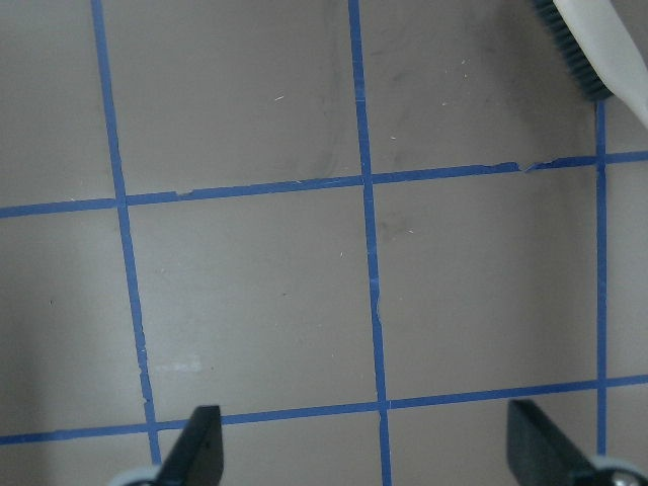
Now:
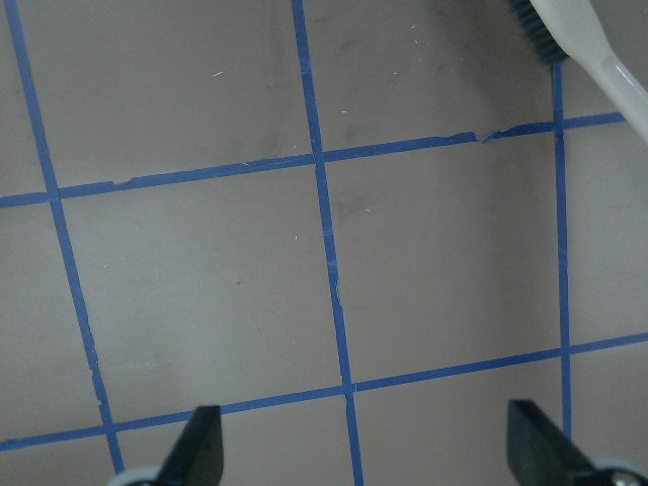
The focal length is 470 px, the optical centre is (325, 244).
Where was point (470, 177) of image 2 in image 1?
[512, 205]
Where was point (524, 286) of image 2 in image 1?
[562, 314]
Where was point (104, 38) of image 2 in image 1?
[179, 63]
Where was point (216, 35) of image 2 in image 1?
[280, 64]
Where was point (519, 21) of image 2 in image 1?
[566, 60]
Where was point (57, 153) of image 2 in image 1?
[128, 163]
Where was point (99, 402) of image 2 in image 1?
[144, 400]
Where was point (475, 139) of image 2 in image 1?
[518, 169]
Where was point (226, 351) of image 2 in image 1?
[267, 360]
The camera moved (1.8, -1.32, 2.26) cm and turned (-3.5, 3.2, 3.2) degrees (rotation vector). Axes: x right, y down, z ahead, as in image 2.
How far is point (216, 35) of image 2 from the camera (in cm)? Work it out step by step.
Match in image 1: (280, 64)
Lens distortion: small
Corrected for the turn = (280, 64) rotated by (3.5, -3.2, -3.2) degrees = (241, 32)
Disparity in x = 241 - 216 = 25 px
Pixels from centre = 241 - 325 = -84 px
Depth = (focal length * move right - pixels from centre * move ahead) / disparity = (470 * 1.8 - (-84) * 2.26) / 25 = (846 - (-189.84)) / 25 = 1035.84 / 25 = 41.4 cm
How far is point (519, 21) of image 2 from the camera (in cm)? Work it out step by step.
Match in image 1: (566, 60)
Lens distortion: small
Corrected for the turn = (566, 60) rotated by (3.5, -3.2, -3.2) degrees = (528, 19)
Disparity in x = 528 - 519 = 9 px, too small to triangulate
Estimated depth ≈ 43.4 cm
